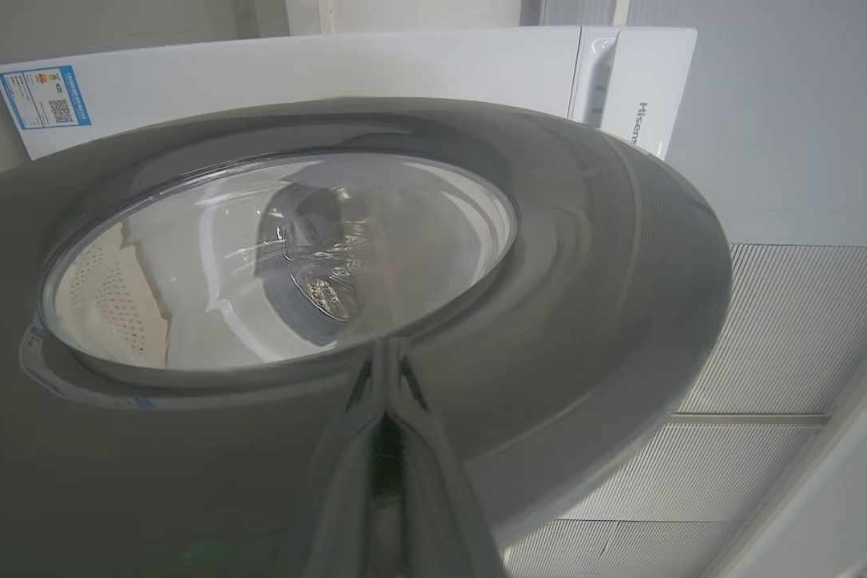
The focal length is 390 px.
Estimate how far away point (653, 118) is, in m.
0.38
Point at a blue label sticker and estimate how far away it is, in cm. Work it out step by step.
Location: (41, 89)
Endpoints: (42, 69), (48, 128)
Size in the image = √((48 - 42)² + (128 - 69)²) = 59 px
Actual size ≈ 6.9 cm
Distance = focal length × actual size / size in the image = 390 × 6.9 / 59 = 45.6 cm
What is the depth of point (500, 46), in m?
0.37
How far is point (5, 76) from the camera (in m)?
0.45
